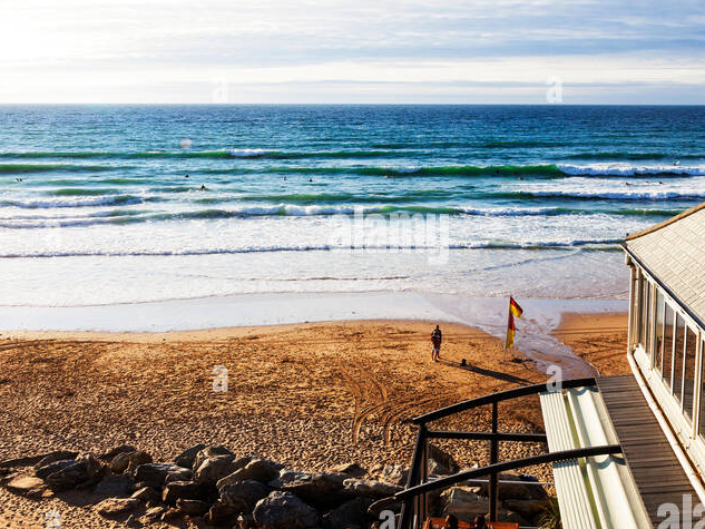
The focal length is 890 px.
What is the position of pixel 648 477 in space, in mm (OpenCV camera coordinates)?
(3469, 2490, 10219)

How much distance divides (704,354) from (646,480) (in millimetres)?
1673

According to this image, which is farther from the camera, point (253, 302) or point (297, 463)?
point (253, 302)

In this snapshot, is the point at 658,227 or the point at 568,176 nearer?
the point at 658,227

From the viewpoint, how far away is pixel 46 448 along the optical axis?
18764 millimetres

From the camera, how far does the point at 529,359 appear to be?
2438 cm

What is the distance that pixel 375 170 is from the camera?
6969 centimetres

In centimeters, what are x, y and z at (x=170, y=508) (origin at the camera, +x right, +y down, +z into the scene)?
(-309, 417, 1522)

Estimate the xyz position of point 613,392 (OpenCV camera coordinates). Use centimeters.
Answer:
(393, 193, 1319)

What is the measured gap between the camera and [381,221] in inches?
1961

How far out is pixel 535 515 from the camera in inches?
570

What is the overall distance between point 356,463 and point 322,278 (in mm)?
18391

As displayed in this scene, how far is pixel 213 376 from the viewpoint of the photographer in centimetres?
2294

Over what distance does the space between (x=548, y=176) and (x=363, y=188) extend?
54.6 ft

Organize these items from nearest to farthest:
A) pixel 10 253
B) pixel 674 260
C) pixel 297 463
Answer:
pixel 674 260
pixel 297 463
pixel 10 253

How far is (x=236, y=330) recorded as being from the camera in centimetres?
2780

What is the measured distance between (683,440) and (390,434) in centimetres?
935

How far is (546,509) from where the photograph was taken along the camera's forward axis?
47.1 ft

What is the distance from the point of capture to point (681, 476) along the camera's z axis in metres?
10.1

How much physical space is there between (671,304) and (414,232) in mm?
35457

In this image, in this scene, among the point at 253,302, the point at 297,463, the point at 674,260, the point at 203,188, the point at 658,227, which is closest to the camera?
the point at 674,260

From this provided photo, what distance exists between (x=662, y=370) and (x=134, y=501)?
9.25m
